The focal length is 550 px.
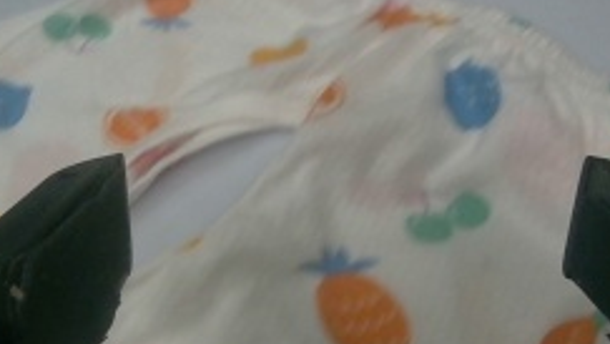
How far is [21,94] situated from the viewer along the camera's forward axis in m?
0.243

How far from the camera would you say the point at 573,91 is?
0.226 meters

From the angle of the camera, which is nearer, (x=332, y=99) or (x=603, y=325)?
(x=603, y=325)

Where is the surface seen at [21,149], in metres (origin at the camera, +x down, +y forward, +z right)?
(-0.010, 0.227, -0.120)

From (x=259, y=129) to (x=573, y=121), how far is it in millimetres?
125

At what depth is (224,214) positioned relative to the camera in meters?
0.186

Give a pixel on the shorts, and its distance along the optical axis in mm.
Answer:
[365, 141], 198 mm

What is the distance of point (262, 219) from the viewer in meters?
0.185

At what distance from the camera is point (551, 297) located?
0.598ft

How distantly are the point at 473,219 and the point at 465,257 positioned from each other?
0.049 ft

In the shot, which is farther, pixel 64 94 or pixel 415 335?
pixel 64 94

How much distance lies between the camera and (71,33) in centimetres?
26.2

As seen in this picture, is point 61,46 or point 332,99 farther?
point 61,46

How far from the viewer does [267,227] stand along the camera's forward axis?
0.185 meters

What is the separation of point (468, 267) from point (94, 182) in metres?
0.142

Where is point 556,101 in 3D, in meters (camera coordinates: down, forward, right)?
(-0.028, 0.219, 0.100)

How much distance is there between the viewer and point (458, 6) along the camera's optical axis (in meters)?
0.251

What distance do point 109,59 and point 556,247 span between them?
205 millimetres
